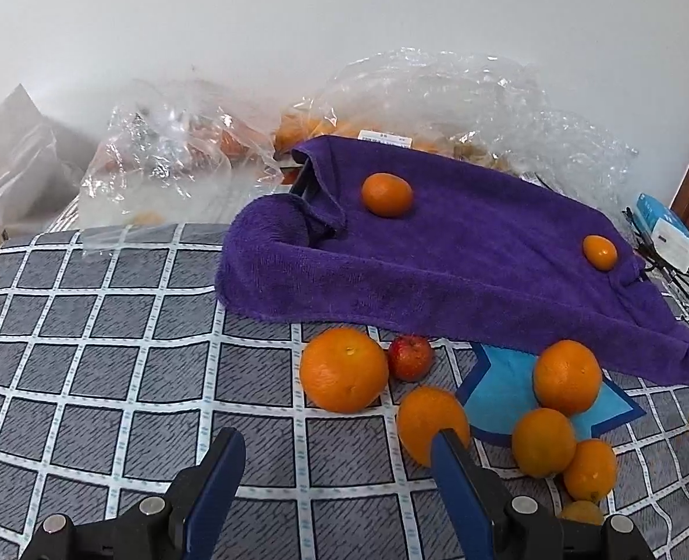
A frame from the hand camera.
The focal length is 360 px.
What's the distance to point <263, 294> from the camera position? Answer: roughly 7.4 inches
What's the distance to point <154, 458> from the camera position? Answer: roughly 4.9 inches
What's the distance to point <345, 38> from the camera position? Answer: roughly 15.0 inches
